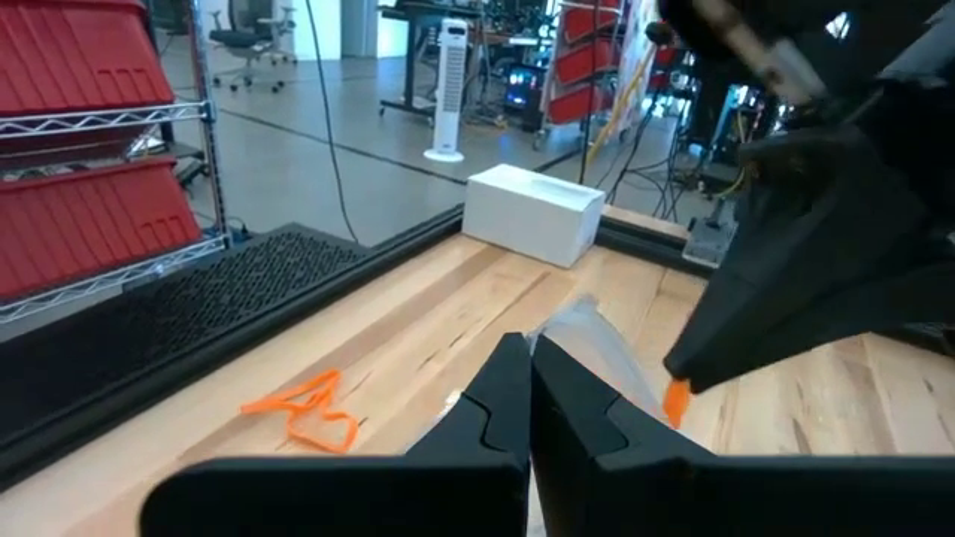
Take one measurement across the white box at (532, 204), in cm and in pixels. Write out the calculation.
Actual span ≈ 11.0 cm
Edges: (519, 253), (541, 175)
Span in pixels = √((541 - 519)² + (253 - 175)²) = 81 px
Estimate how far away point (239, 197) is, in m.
2.58
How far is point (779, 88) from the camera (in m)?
0.14
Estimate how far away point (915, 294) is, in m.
0.13
